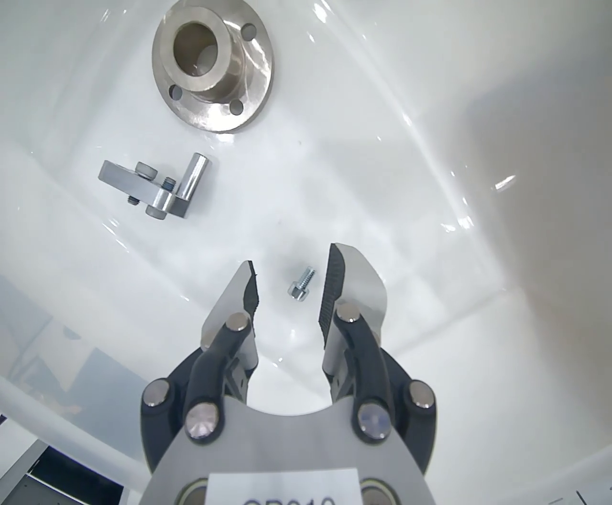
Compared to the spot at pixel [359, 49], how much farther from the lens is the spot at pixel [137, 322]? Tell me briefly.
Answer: About 79 mm further away.
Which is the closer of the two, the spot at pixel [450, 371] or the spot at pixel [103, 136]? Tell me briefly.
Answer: Looks like the spot at pixel [103, 136].
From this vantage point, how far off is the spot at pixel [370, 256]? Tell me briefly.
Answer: The spot at pixel [370, 256] sits about 150 mm away.
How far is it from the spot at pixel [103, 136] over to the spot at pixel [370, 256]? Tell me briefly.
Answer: The distance is about 179 mm.
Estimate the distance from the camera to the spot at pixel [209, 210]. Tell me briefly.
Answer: Its depth is about 143 mm.
